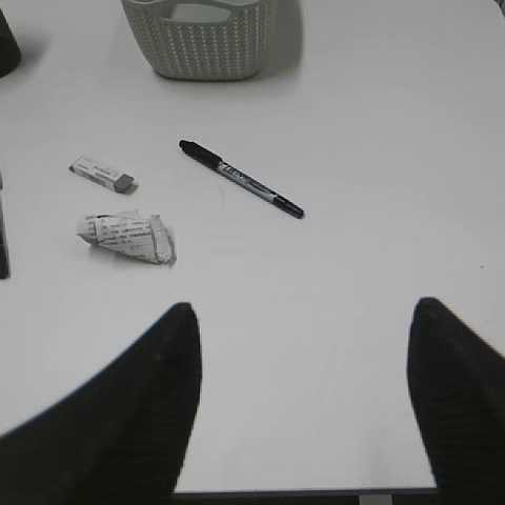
left or right the waste paper at (126, 236) ... left
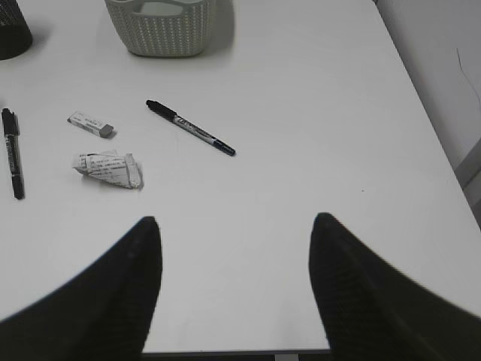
left or right the crumpled waste paper at (109, 168) ... left
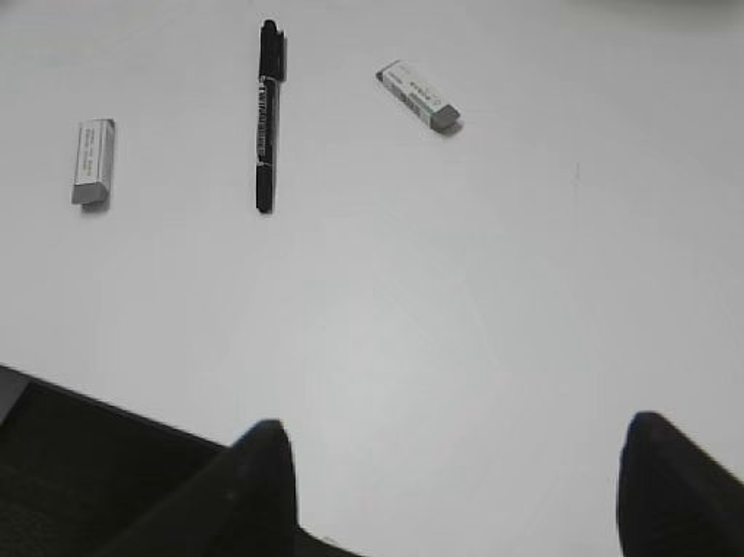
left or right the mid-desk pen at (267, 108) ... left
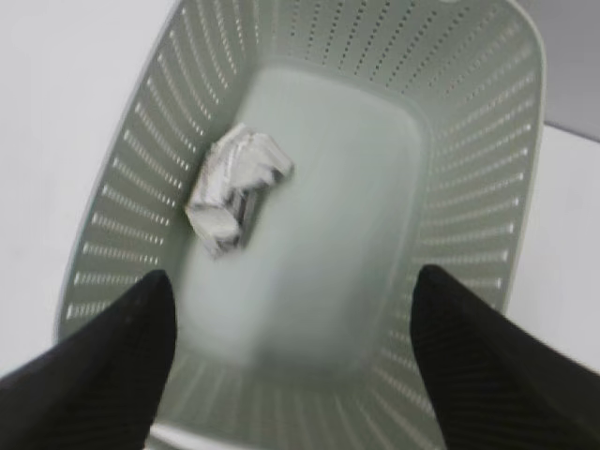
left or right the basket at (469, 244) ... right
